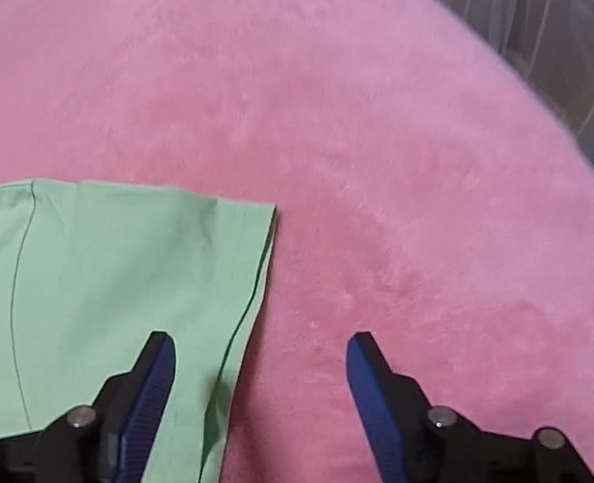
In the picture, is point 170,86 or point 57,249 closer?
point 57,249

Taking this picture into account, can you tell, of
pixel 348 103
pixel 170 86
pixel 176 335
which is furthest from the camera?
pixel 170 86

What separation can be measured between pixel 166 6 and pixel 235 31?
11.3cm

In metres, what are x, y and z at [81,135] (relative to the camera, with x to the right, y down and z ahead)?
(-0.152, -0.076, 0.242)

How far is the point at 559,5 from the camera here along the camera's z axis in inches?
20.85

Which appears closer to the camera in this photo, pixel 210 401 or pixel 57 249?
pixel 210 401

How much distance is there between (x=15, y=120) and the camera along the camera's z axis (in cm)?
28.3

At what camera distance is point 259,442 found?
0.139m

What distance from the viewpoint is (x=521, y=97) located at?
0.191m

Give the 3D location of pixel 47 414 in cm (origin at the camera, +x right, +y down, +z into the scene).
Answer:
(-11.8, 8.5, 14.8)

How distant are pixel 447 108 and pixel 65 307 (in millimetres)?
229

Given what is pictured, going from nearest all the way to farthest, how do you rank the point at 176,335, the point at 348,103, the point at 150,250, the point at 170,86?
1. the point at 176,335
2. the point at 150,250
3. the point at 348,103
4. the point at 170,86

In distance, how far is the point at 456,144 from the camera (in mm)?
182

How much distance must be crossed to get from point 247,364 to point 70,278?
10.9 centimetres

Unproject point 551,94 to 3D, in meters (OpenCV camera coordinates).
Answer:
(0.561, -0.311, 0.678)

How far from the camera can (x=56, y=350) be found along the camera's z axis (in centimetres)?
16.5

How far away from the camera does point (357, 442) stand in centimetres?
13.3

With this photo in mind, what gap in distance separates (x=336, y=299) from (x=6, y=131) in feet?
1.082

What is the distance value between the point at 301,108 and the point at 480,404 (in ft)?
0.569

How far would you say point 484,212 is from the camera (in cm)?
16.3

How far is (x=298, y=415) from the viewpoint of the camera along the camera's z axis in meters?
0.142

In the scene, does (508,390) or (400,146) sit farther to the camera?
(400,146)

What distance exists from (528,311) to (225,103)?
0.197m
